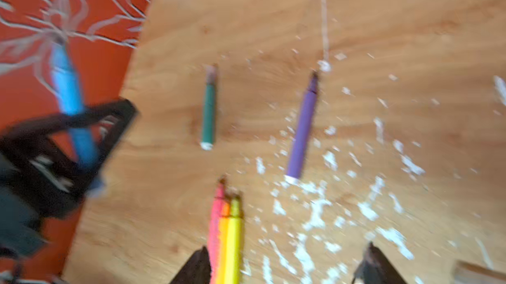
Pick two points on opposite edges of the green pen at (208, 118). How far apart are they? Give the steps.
Real size ≈ 13.7 cm
Edges: (206, 150), (213, 65)
Size in the image = √((213 − 206)² + (150 − 65)²) = 85 px
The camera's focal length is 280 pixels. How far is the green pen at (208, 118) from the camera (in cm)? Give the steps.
Distance = focal length × real size / size in the image = 280 × 13.7 / 85 = 45.1 cm
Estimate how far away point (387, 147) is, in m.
0.261
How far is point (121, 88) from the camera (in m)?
0.719
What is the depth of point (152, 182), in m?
0.470
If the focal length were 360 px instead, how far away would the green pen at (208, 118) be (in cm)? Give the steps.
Distance = focal length × real size / size in the image = 360 × 13.7 / 85 = 58.0 cm
